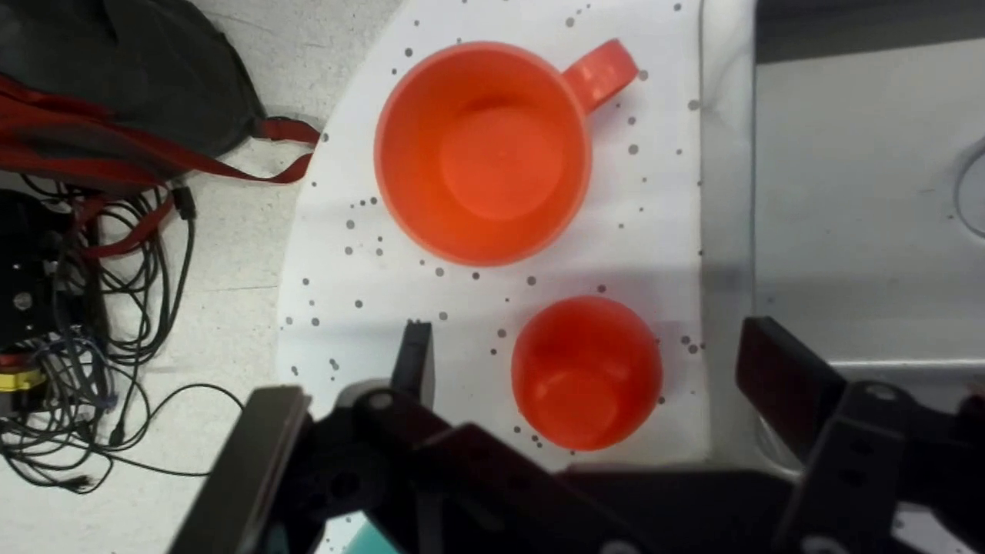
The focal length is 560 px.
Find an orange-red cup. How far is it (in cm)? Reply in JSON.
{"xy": [483, 145], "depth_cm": 18.7}
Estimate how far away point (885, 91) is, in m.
0.212
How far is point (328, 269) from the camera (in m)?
0.213
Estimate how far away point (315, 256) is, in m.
0.213
